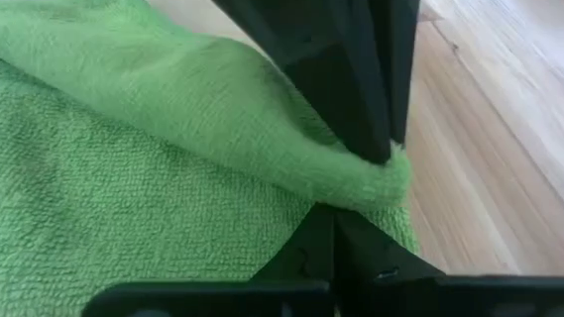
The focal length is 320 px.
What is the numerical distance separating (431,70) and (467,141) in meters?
0.045

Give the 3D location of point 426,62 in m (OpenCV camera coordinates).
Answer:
(0.077, -0.051, 0.167)

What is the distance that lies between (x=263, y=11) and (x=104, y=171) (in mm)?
86

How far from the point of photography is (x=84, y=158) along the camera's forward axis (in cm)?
12.5

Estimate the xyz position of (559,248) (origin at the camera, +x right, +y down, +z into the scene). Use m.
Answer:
(0.104, 0.034, 0.114)

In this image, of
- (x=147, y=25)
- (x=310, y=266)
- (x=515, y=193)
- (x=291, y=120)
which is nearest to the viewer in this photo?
(x=310, y=266)

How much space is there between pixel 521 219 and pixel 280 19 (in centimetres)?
11.8

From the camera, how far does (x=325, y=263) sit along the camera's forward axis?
0.064m

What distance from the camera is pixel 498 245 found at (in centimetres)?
11.5

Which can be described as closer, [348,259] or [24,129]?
[348,259]

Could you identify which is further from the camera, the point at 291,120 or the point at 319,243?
the point at 291,120

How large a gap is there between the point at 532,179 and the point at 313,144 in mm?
102

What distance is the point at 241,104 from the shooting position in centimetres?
10.7

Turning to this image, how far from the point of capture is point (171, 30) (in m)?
0.154

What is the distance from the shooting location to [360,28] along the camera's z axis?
75 mm

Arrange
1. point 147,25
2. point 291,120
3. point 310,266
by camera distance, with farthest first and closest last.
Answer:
point 147,25
point 291,120
point 310,266

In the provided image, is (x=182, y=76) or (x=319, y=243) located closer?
(x=319, y=243)

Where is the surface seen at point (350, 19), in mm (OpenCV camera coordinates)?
(16, -32, 73)

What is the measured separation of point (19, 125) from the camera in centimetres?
12.7

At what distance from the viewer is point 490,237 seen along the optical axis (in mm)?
116

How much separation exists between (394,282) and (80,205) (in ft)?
0.358

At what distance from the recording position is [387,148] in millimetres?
90

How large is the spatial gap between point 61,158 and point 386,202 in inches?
4.70
